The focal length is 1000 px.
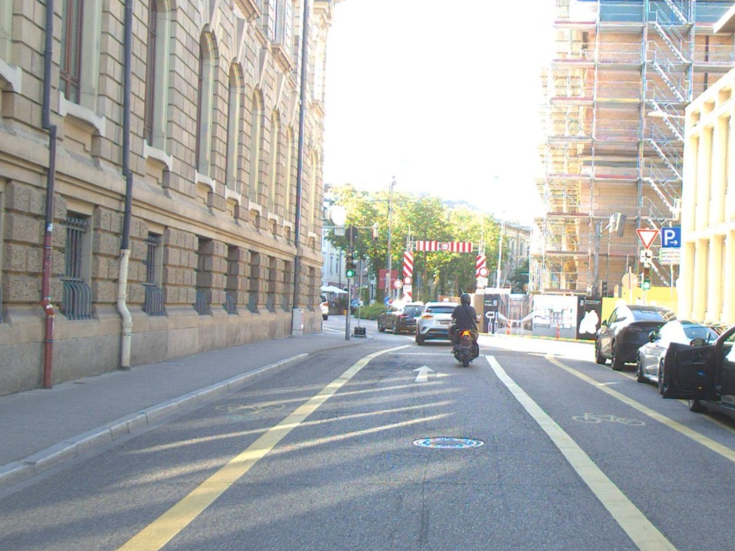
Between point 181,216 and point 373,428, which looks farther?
point 181,216

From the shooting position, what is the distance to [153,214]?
20.2 metres

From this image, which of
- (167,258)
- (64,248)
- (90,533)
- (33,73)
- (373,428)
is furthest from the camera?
(167,258)

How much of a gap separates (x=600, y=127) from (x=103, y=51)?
140ft

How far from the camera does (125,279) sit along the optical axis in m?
18.2

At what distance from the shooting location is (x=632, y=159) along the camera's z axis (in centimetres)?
5547

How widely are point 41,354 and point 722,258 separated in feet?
79.1

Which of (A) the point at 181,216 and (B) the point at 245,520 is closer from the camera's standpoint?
(B) the point at 245,520

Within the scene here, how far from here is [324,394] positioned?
55.0 ft

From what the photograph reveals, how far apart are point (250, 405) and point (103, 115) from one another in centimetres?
577

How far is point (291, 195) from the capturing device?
38950 millimetres

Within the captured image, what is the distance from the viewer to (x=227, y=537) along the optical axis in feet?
22.7

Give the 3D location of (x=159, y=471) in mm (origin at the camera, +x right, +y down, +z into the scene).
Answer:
(-1888, 1703, 9312)

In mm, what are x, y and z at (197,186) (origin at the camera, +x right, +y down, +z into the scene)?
(-3963, -1977, 23924)

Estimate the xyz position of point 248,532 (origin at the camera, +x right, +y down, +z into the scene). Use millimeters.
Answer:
(-797, 1653, 6823)

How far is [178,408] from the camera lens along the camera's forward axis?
14020 mm

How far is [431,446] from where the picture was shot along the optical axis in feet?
35.1

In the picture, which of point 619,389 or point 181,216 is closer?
point 619,389

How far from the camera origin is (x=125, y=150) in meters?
18.4

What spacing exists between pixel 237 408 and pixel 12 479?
20.2ft

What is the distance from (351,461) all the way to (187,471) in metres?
1.55

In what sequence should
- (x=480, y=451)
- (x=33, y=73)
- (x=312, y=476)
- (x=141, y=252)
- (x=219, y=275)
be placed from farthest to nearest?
(x=219, y=275), (x=141, y=252), (x=33, y=73), (x=480, y=451), (x=312, y=476)

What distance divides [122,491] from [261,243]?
77.0ft
